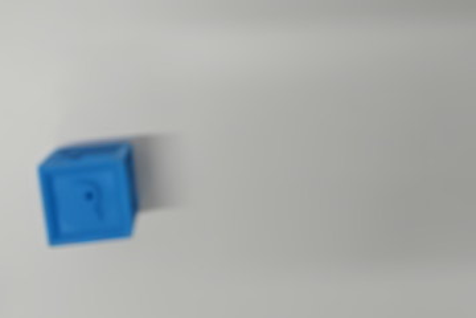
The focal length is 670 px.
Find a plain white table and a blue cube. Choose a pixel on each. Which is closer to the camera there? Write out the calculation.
Plain white table: pixel (356, 70), depth ≈ 46.6 cm
Blue cube: pixel (87, 194), depth ≈ 42.3 cm
Comparison: 42.3 < 46.6
Closer to the camera: blue cube
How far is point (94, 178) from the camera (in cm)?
42.2
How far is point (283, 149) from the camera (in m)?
0.472
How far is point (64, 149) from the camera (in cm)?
46.0
